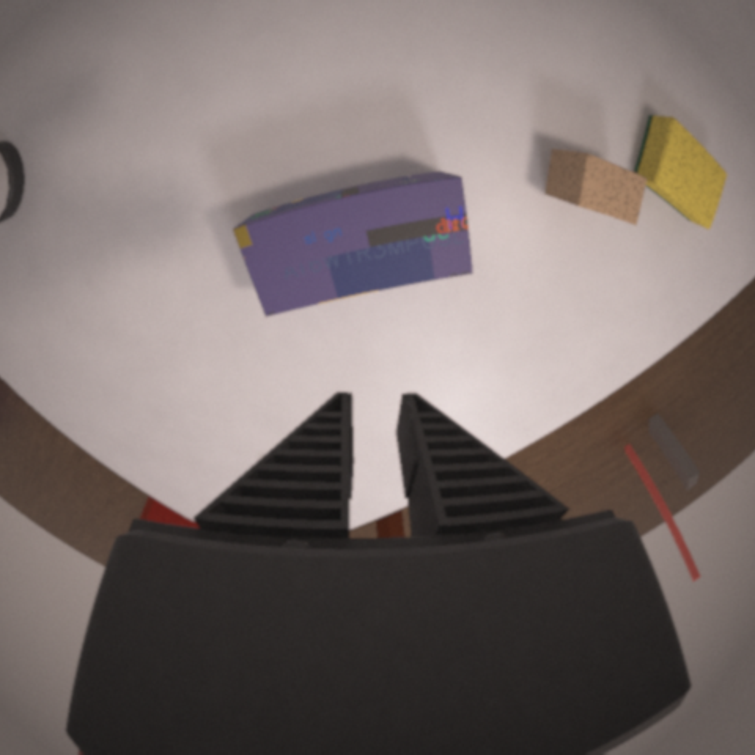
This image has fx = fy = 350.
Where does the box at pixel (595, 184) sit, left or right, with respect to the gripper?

Right, that's it.

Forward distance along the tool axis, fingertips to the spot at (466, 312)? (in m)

Around 0.200 meters to go.

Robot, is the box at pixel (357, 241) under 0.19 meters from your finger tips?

yes

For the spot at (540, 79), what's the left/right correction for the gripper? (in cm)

Approximately 14.3 centimeters to the right.

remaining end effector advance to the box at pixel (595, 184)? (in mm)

Still 150 millimeters.

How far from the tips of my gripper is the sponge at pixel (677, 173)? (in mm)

I'd put it at 344 millimeters.

